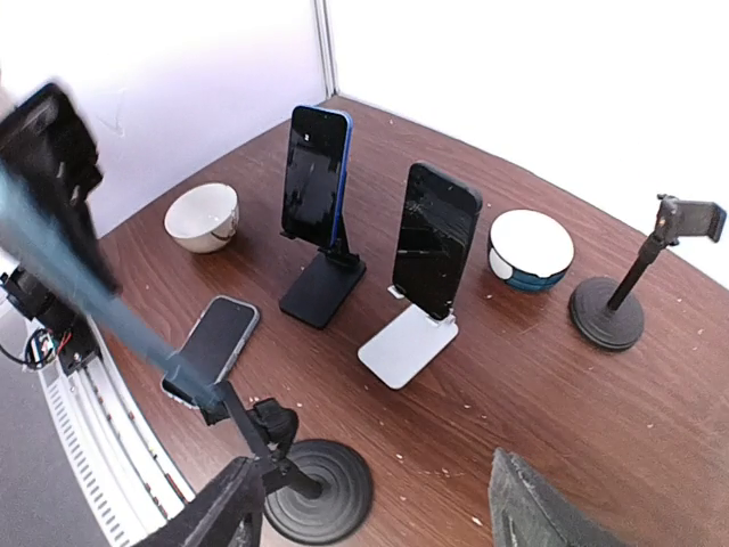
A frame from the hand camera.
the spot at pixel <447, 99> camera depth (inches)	28
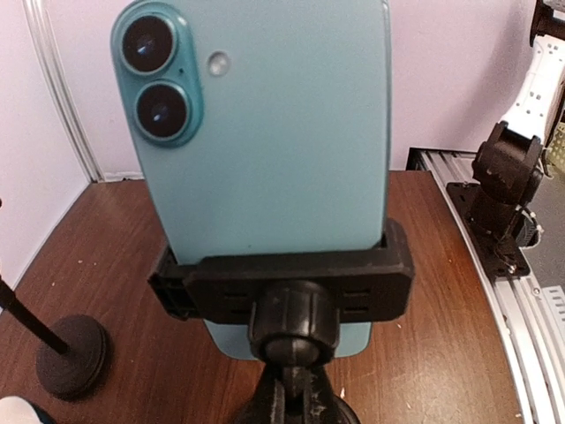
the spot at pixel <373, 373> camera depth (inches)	10
